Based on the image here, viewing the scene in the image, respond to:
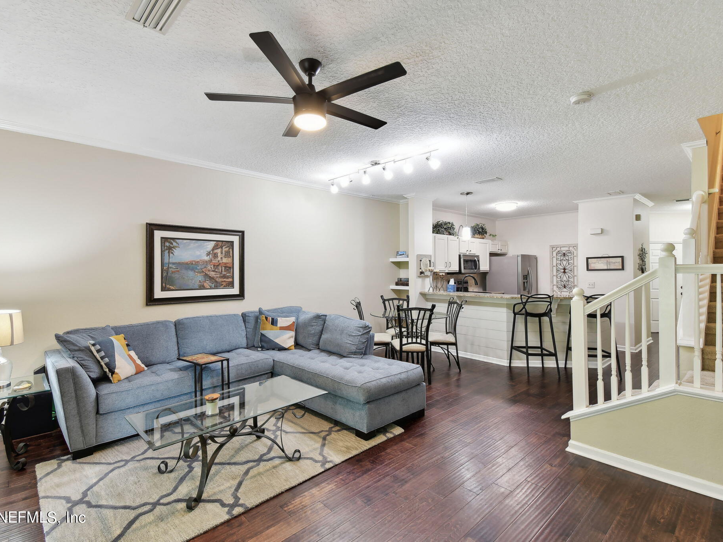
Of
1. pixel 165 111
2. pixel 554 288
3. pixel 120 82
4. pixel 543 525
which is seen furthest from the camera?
pixel 554 288

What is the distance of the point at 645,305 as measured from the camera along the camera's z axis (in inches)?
103

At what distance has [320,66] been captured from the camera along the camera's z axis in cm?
231

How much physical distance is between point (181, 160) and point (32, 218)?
151cm

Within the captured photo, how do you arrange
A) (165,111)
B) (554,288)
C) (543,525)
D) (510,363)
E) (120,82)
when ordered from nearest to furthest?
(543,525)
(120,82)
(165,111)
(510,363)
(554,288)

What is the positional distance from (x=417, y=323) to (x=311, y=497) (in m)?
2.90

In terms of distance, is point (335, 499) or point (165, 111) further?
point (165, 111)

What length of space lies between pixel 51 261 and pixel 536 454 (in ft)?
14.8

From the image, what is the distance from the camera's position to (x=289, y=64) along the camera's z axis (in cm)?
187

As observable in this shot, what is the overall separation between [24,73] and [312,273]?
144 inches

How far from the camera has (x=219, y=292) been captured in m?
4.38

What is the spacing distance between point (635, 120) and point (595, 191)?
3064 millimetres

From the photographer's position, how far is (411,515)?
2.04 meters

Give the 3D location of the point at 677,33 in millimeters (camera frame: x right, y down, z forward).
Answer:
(1750, -1320, 2025)

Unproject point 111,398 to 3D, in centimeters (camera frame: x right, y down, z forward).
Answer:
(-199, 101, 278)

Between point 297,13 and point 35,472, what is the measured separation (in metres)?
3.45

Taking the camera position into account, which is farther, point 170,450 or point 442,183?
point 442,183

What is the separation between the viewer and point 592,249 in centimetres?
645

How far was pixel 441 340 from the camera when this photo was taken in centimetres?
469

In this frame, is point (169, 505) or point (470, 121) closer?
point (169, 505)

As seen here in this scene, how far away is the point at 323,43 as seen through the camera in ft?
6.83

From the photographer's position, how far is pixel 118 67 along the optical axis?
2.26 meters

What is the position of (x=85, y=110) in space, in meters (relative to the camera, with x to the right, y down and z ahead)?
(-2.27, -1.32, 2.85)
